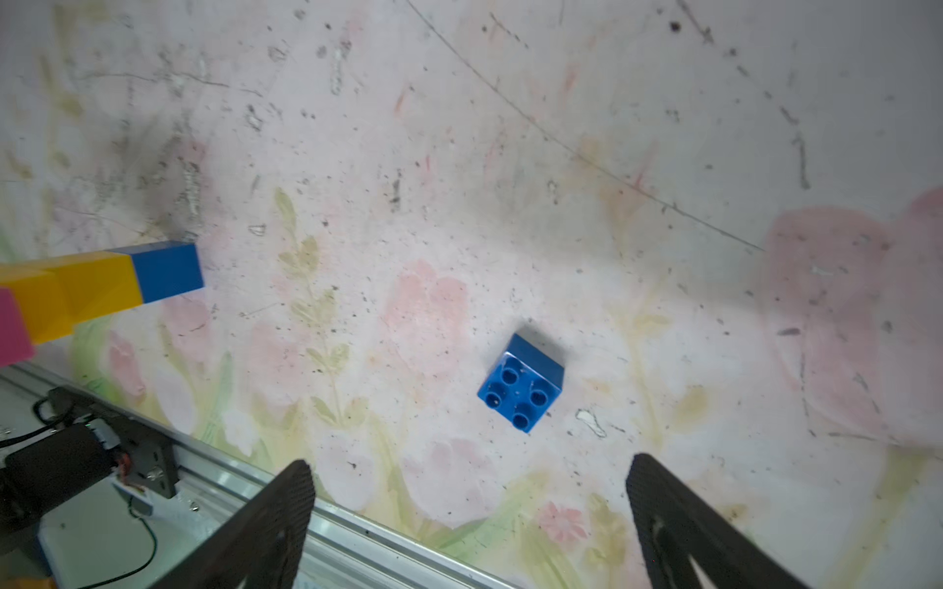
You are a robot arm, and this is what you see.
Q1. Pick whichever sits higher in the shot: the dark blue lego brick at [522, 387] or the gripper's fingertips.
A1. the dark blue lego brick at [522, 387]

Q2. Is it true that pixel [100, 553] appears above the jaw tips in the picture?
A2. no

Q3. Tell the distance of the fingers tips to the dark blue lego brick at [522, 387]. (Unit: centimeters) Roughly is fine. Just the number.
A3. 7

